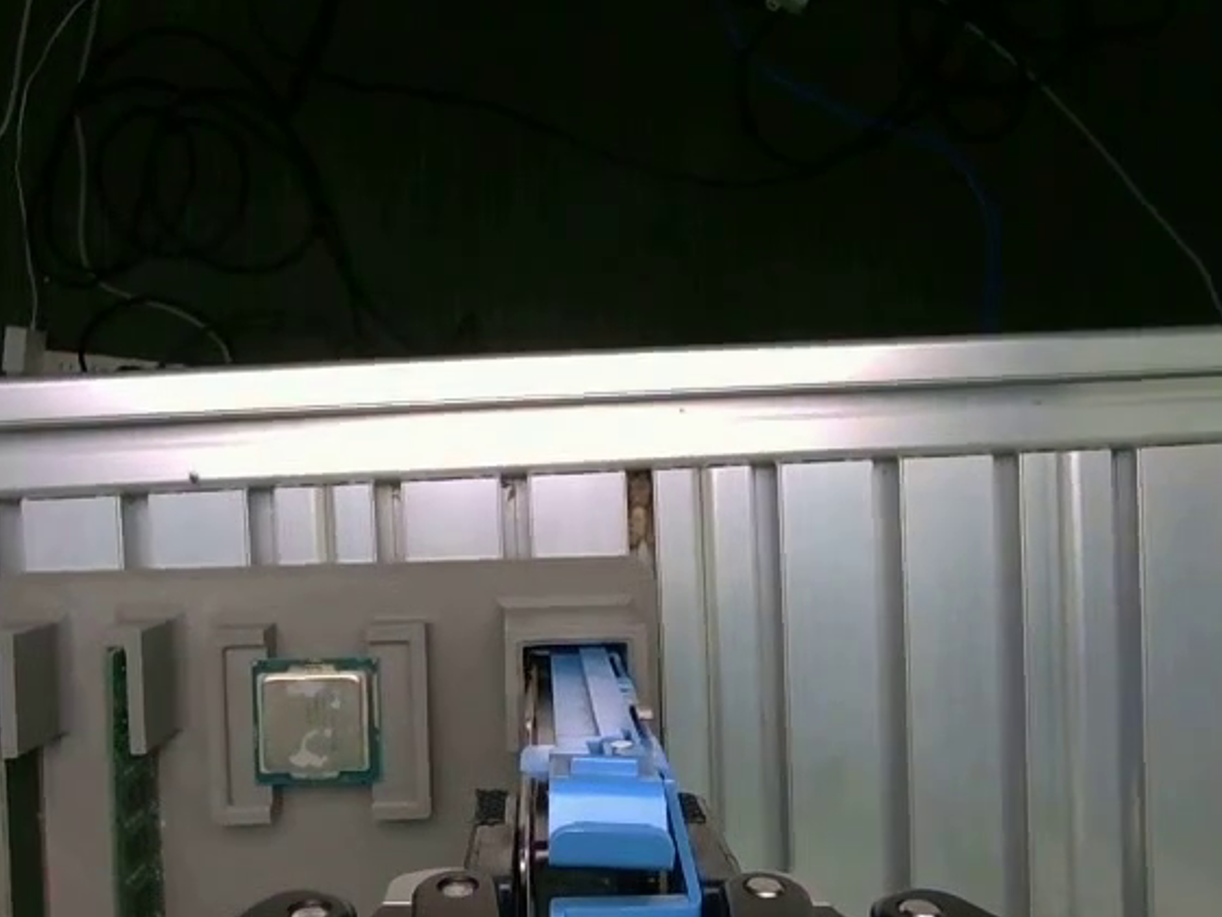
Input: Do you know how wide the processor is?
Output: 3.6 cm
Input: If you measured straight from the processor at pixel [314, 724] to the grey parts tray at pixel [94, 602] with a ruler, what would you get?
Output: 7.8 cm
